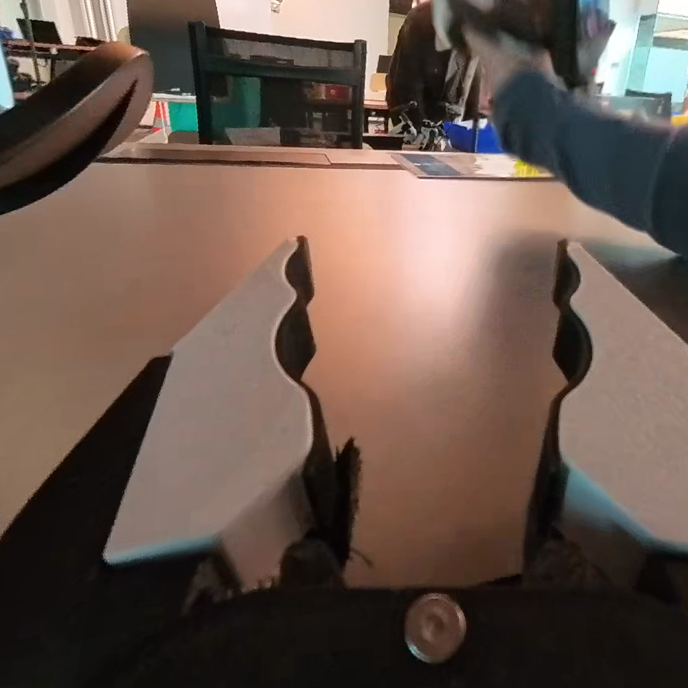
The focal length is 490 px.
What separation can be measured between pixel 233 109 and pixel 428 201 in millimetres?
1089

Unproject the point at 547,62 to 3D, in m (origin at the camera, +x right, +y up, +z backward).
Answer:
(0.164, 0.230, -0.351)

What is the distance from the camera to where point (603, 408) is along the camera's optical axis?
75 mm

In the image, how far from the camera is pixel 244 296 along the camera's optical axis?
111 mm

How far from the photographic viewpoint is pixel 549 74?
0.351 meters

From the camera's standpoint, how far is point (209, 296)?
0.865ft

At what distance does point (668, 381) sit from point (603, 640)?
47mm

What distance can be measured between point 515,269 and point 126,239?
250 millimetres

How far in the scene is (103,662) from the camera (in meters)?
0.061

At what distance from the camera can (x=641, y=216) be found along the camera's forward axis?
0.299 metres

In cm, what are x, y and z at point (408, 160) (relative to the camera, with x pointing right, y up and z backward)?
(9.5, 26.7, -67.4)

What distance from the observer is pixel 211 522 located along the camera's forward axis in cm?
7.1

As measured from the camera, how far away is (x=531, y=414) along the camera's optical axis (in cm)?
16.6

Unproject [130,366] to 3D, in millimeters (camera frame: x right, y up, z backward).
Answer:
(-76, -6, -206)

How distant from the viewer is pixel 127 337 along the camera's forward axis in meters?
0.227
